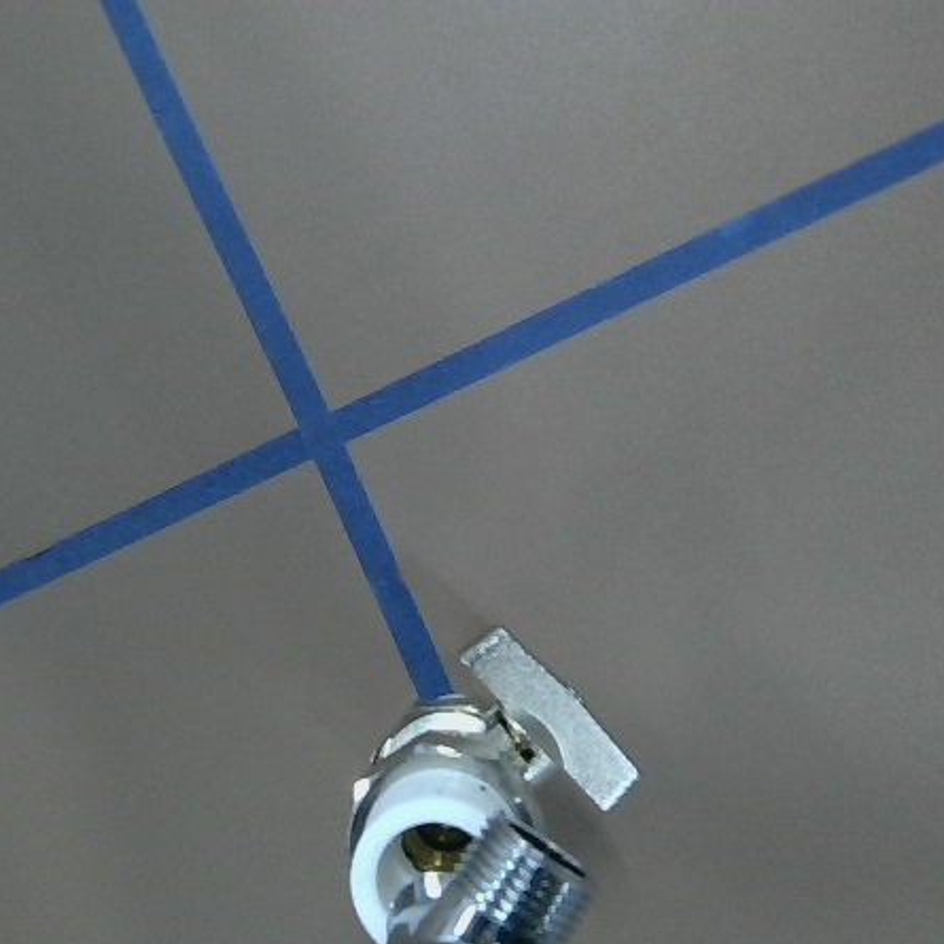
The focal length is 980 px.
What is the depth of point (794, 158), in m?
0.265
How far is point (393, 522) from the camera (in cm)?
28.4
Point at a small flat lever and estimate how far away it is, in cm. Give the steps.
Location: (552, 724)
Edges: (481, 639), (626, 791)
Apparent size = sqrt((626 - 481)^2 + (791 - 639)^2) = 210 px
Real size ≈ 4.7 cm
Depth = focal length * real size / apparent size = 980 * 4.7 / 210 = 21.9 cm
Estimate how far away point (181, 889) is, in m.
0.296
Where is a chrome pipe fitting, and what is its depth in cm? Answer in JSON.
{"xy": [520, 904], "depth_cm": 15.1}
